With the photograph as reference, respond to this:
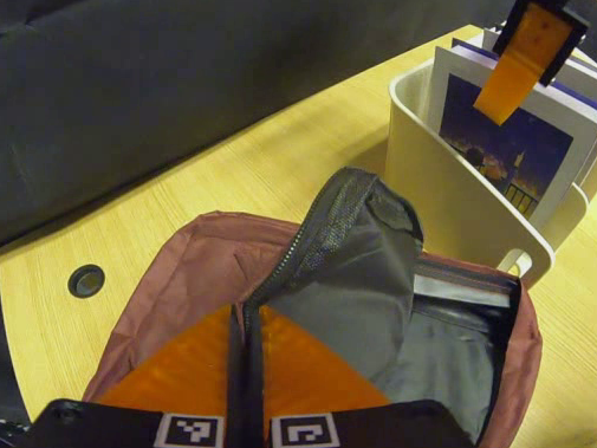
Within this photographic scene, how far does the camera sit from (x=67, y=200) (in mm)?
418

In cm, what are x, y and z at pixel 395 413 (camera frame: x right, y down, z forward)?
(2.5, 5.2, 7.9)

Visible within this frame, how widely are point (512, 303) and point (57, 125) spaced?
1.598ft

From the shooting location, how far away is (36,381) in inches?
13.37

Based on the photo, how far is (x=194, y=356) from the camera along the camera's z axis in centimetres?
10.8

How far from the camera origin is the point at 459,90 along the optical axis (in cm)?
30.0

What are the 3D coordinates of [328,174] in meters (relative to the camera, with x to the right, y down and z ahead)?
(0.042, -0.077, 0.520)

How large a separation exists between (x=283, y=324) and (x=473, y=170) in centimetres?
24.0

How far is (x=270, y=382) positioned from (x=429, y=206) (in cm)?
33.5

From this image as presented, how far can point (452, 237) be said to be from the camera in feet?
1.258

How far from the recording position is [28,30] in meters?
0.216

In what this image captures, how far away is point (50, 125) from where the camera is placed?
0.310 metres

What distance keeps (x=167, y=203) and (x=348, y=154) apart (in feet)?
0.886

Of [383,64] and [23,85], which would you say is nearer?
[23,85]

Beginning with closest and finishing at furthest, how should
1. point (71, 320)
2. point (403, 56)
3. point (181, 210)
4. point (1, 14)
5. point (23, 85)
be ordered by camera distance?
1. point (1, 14)
2. point (23, 85)
3. point (71, 320)
4. point (181, 210)
5. point (403, 56)

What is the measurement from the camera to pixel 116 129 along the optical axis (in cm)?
37.4

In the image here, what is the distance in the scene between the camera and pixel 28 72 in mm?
248

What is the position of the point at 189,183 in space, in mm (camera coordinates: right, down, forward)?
(-153, -63, 513)

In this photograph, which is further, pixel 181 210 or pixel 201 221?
pixel 181 210

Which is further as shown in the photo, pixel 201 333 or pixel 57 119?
pixel 57 119

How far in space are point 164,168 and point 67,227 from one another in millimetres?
177

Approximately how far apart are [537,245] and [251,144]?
424 mm

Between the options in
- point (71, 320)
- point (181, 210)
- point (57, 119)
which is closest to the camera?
point (57, 119)
